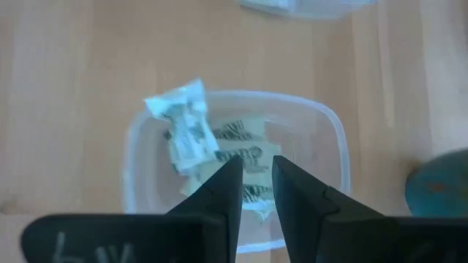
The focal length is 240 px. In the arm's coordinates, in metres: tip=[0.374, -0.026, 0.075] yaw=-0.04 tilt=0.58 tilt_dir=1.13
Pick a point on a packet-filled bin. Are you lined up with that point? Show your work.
Packet-filled bin: at (332, 158)
Where the gripper would land: (220, 171)
Gap right in the picture: about 0.104 m
Gap up in the picture: about 0.013 m
Picture right, in the arm's axes = (cos(yaw), sin(yaw)) = (cos(-0.04), sin(-0.04)) = (0.999, -0.040)
Picture up, in the arm's axes = (-sin(yaw), cos(yaw)) = (0.040, 0.999)
Move = gap right * picture right + gap up * picture up = 0.104 * (0.999, -0.040) + 0.013 * (0.040, 0.999) = (0.104, 0.009) m
Goal = tip + move = (0.374, -0.026) + (0.104, 0.009) = (0.478, -0.017) m
Distance to move = sqrt(0.104^2 + 0.009^2) = 0.104 m
Lined up (within 0.02 m)? 0.104 >= 0.02, so no
